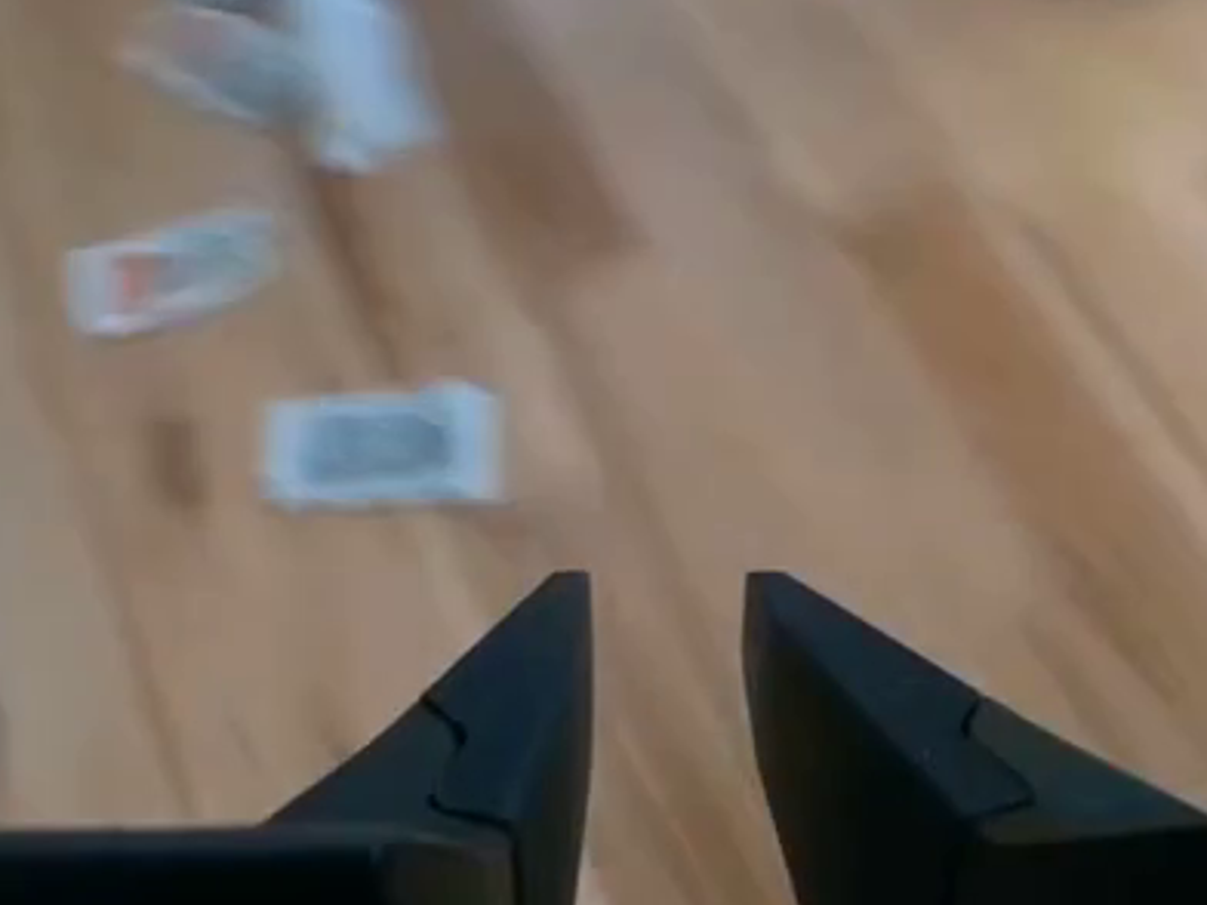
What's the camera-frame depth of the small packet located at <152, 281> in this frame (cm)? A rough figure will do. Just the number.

31

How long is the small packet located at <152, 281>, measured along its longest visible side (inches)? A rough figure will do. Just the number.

3

